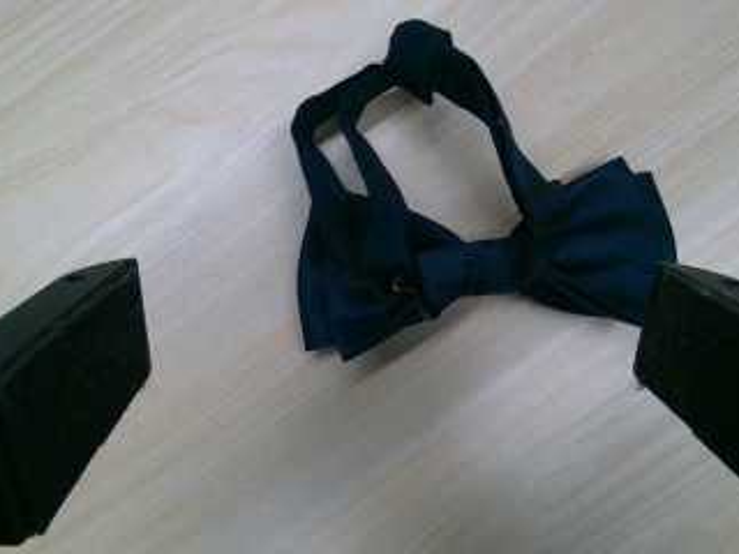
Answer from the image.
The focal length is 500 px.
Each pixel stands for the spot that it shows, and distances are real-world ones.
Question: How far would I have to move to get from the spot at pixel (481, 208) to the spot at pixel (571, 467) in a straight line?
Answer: approximately 87 mm

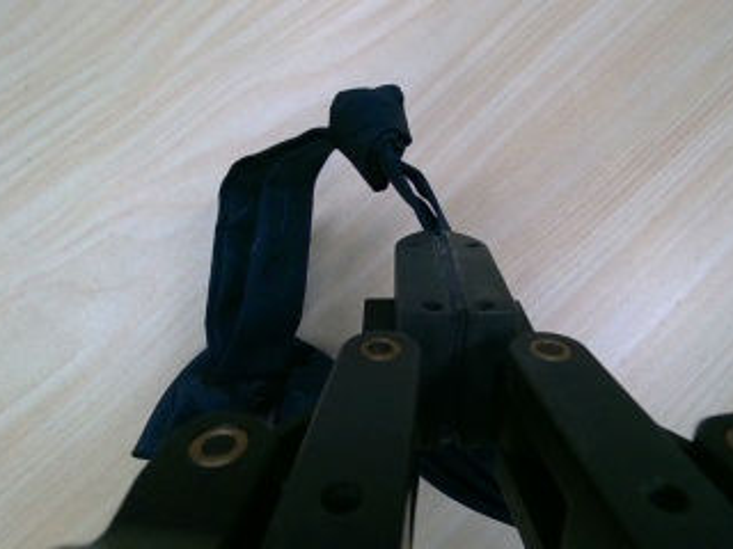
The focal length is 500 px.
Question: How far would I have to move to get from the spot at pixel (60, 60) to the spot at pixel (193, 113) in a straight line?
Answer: approximately 52 mm

